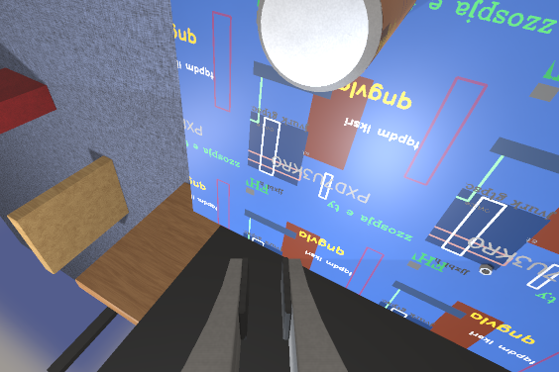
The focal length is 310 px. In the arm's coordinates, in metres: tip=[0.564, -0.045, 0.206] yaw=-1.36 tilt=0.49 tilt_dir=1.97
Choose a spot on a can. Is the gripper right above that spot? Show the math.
Can: at (336, 10)
Going straight down, the gripper lands at: (389, 65)
Error right in the picture ≈ -0.009 m
Error up in the picture ≈ 0.061 m
Picture right, in the arm's axes = (cos(yaw), sin(yaw)) = (cos(-1.36), sin(-1.36)) = (0.209, -0.978)
Picture up, in the arm's axes = (-sin(yaw), cos(yaw)) = (0.978, 0.209)
Move = error right × picture right + error up × picture up = -0.009 × (0.209, -0.978) + 0.061 × (0.978, 0.209) = (0.058, 0.022) m
New position = tip + move = (0.564, -0.045) + (0.058, 0.022) = (0.622, -0.023) m
Distance to move = √(0.058² + 0.022²) = 0.062 m
Lined up (within 0.02 m)? 0.062 ≥ 0.02, so no
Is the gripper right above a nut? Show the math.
Nut: at (487, 271)
Going straight down, the gripper lands at: (389, 65)
Error right in the picture ≈ 0.143 m
Error up in the picture ≈ -0.181 m
Picture right, in the arm's axes = (cos(yaw), sin(yaw)) = (cos(-1.36), sin(-1.36)) = (0.209, -0.978)
Picture up, in the arm's axes = (-sin(yaw), cos(yaw)) = (0.978, 0.209)
Move = error right × picture right + error up × picture up = 0.143 × (0.209, -0.978) + (-0.181) × (0.978, 0.209) = (-0.147, -0.178) m
New position = tip + move = (0.564, -0.045) + (-0.147, -0.178) = (0.417, -0.223) m
Distance to move = √((-0.147)² + (-0.178)²) = 0.231 m
Lined up (within 0.02 m)? 0.231 ≥ 0.02, so no
